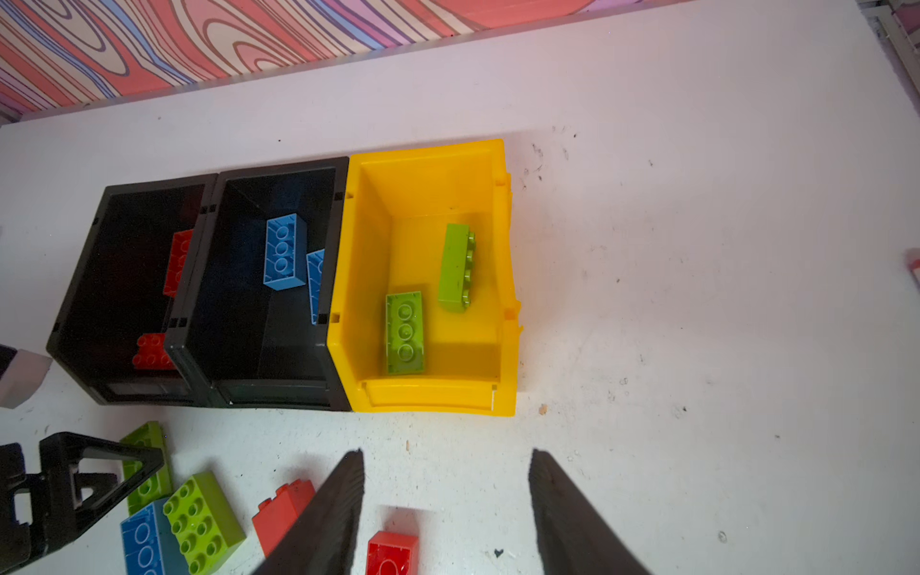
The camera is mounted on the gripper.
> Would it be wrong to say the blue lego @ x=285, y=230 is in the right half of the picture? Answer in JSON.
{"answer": "yes"}
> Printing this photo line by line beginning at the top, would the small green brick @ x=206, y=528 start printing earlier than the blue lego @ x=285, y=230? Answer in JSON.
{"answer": "no"}
